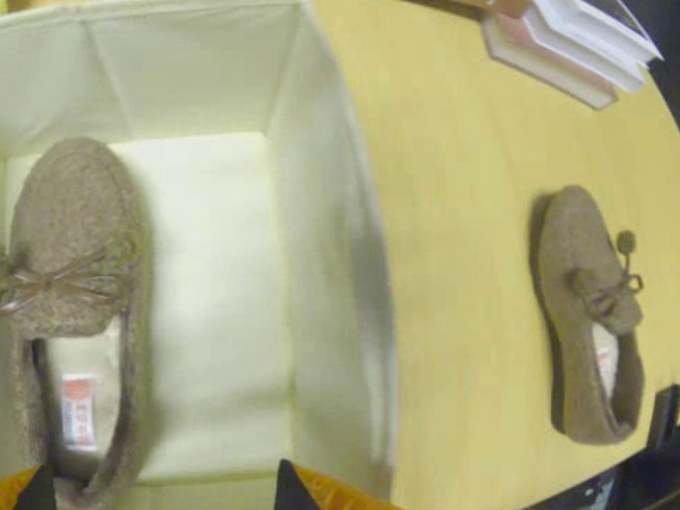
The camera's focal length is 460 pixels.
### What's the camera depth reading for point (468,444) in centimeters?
33.0 centimetres

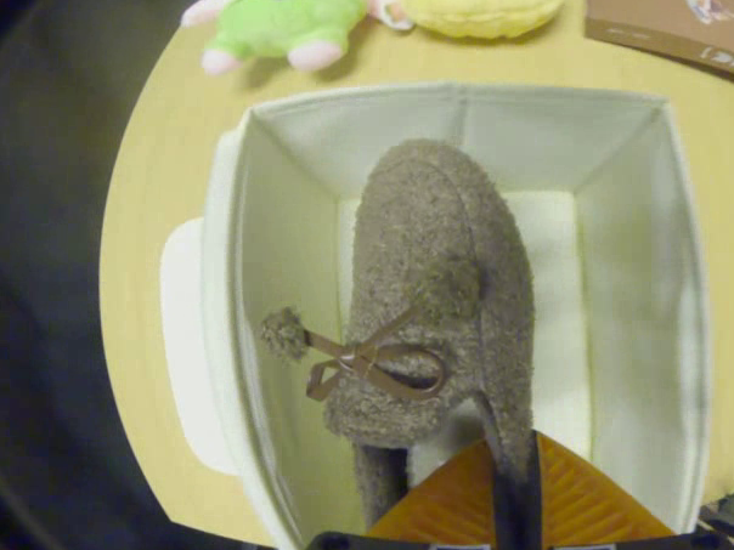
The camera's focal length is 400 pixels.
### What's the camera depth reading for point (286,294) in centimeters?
21.0 centimetres

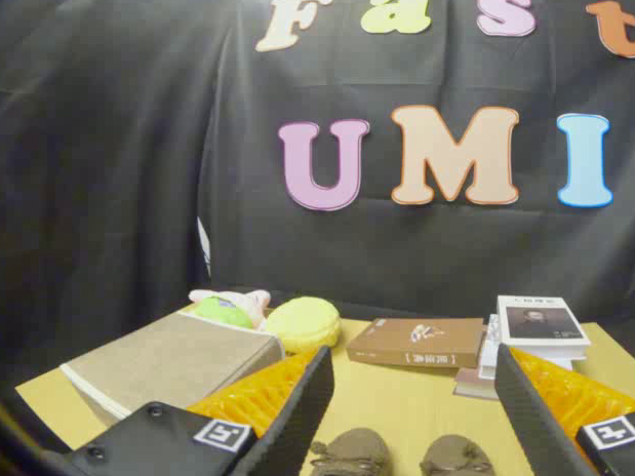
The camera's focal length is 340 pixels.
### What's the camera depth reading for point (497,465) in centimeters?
30.4 centimetres

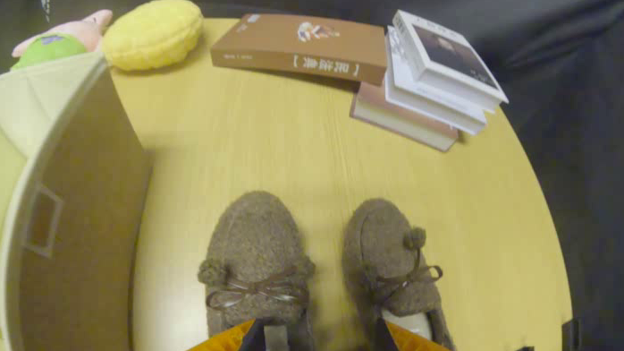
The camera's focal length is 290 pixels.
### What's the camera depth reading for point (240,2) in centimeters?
62.5 centimetres

